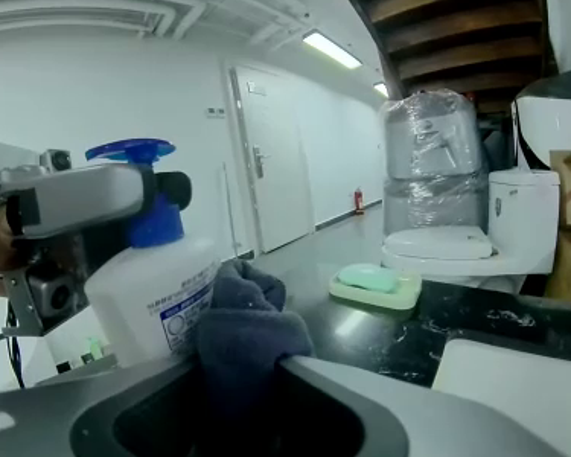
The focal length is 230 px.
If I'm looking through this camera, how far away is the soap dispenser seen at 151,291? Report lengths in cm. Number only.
8.6

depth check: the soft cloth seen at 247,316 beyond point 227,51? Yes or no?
No.

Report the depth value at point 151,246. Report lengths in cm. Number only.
10.3

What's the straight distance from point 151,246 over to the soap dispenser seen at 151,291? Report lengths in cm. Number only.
2.7

